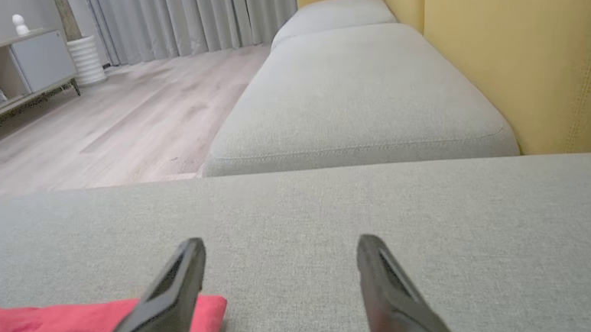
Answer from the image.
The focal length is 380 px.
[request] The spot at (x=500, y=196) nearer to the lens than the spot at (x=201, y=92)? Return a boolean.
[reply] True
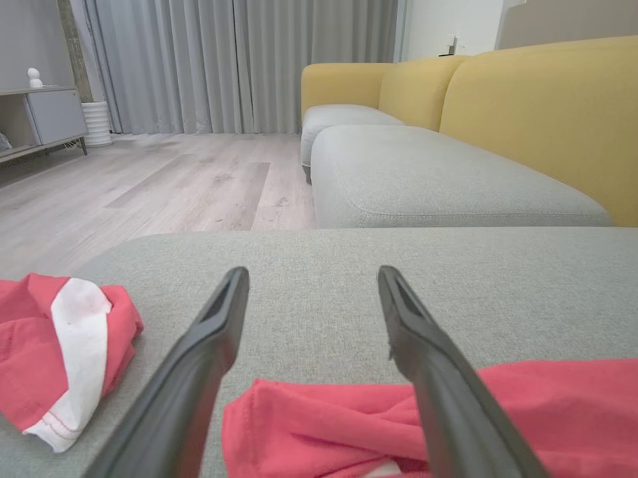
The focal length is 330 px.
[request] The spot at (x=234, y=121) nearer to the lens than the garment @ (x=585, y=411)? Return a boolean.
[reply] False
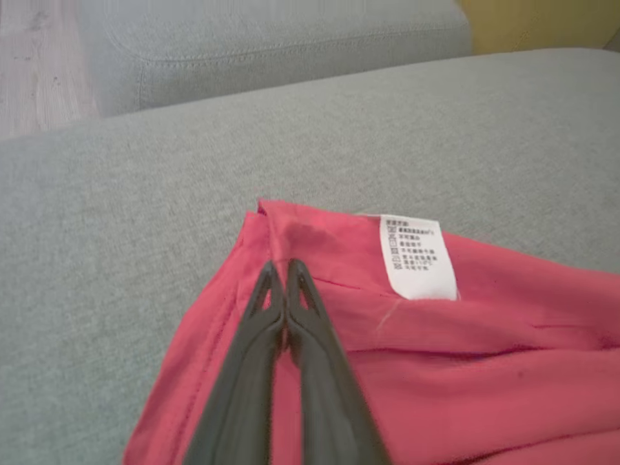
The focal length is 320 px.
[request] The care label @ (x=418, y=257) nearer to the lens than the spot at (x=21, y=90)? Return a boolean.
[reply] True
